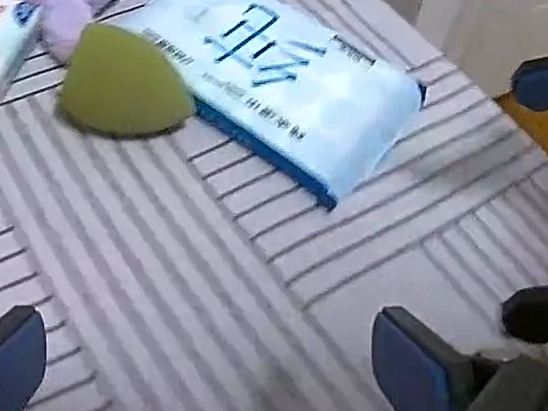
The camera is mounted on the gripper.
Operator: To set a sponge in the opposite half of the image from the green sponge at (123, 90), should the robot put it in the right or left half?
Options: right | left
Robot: right
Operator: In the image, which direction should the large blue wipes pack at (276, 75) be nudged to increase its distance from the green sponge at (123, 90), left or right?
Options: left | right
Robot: right
